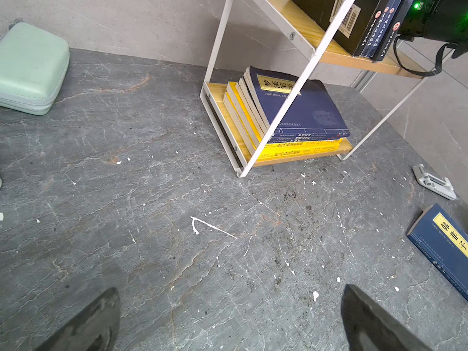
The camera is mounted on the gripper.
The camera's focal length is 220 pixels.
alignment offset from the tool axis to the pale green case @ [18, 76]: 27.1 cm to the left / 6.5 cm up
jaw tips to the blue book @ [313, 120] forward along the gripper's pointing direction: 32.7 cm
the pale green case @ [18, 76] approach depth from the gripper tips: 25.2 cm
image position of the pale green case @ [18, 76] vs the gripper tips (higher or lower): higher
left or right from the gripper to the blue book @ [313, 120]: right
